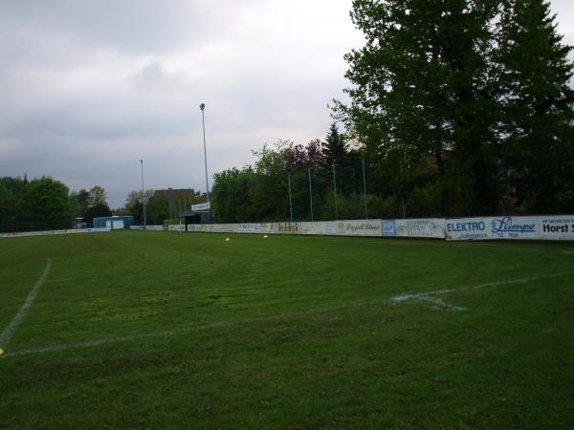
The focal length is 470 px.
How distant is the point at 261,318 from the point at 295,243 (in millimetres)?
20785

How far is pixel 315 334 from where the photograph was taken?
6324mm

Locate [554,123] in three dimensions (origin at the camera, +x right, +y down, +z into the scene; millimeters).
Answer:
(15311, -5231, 26969)

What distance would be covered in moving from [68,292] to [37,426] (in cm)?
824

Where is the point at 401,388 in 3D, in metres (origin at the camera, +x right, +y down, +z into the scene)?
(1.04, 1.58, 4.28)

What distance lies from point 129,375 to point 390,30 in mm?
28899

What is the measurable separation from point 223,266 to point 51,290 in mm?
5722

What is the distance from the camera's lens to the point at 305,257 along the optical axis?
18.0m

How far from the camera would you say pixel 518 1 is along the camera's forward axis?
2562cm

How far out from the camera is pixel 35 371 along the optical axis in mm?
5297

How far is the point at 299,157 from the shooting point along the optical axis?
252ft

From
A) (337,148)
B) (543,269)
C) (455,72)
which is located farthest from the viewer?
(337,148)

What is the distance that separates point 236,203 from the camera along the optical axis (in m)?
71.9

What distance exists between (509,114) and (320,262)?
54.3ft

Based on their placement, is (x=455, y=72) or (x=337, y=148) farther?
(x=337, y=148)

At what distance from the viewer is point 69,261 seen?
21.2m

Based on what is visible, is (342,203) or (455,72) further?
(342,203)

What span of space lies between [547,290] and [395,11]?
77.5 feet

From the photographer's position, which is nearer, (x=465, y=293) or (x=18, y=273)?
(x=465, y=293)

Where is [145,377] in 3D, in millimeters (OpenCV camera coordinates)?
(-1470, 1699, 4906)

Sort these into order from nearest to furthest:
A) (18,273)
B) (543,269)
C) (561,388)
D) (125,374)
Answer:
(561,388) < (125,374) < (543,269) < (18,273)

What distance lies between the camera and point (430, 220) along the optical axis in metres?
26.1

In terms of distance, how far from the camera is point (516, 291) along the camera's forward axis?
29.0 ft
